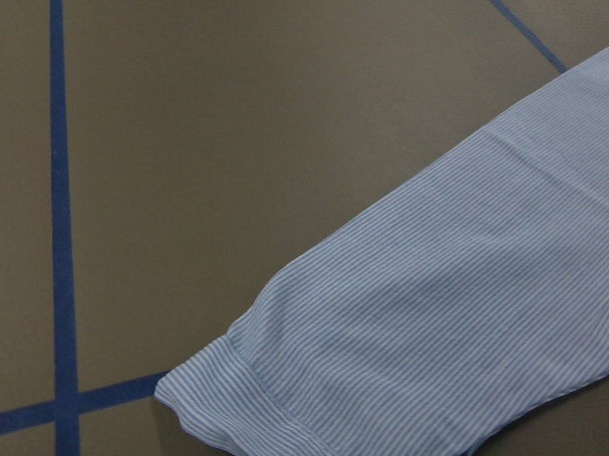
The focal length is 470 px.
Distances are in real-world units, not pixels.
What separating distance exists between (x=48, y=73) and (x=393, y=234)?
275 millimetres

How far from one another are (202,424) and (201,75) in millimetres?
255

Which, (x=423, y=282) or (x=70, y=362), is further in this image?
(x=423, y=282)

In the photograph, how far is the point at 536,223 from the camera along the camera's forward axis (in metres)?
0.295

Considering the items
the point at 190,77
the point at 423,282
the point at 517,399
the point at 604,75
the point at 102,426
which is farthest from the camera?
the point at 604,75

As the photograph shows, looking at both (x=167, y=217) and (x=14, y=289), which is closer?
(x=14, y=289)

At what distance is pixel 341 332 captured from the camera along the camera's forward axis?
24.0 centimetres

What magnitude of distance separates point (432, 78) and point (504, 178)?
110 mm

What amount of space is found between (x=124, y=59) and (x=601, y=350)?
0.371 meters

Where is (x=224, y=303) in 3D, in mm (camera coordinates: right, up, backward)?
(-42, -40, -246)

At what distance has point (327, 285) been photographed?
10.06 inches

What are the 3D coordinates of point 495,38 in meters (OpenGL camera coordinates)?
(0.170, 0.169, -0.418)

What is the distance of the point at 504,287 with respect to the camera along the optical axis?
265 mm

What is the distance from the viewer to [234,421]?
20.5 cm

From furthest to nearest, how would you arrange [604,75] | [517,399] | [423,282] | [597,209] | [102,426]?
[604,75] → [597,209] → [423,282] → [517,399] → [102,426]

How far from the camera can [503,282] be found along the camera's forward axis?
0.876ft

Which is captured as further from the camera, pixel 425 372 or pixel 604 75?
pixel 604 75

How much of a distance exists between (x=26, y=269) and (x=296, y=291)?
145mm

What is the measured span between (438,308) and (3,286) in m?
0.230

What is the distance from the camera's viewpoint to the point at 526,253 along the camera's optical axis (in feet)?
0.917

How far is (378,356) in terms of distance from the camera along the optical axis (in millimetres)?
236

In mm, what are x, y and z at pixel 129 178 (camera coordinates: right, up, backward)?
(-108, 31, -290)

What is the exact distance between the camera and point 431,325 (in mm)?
247
